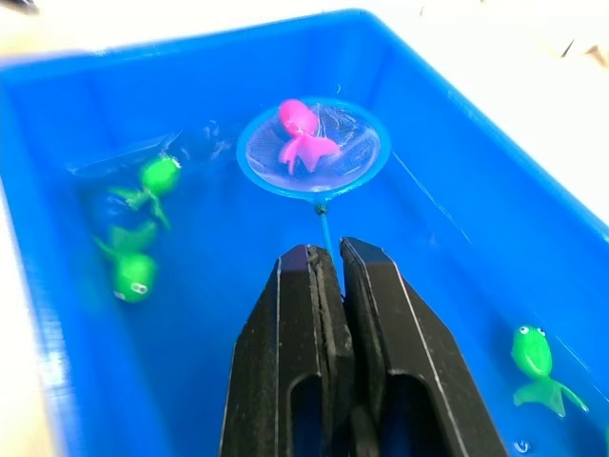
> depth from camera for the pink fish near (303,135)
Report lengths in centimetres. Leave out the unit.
17.7
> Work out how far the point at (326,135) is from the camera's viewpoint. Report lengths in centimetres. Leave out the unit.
18.2
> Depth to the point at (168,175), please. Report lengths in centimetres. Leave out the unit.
20.0
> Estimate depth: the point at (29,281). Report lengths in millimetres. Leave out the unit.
108
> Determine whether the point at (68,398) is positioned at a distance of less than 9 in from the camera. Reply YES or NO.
YES
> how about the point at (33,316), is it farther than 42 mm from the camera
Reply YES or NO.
YES
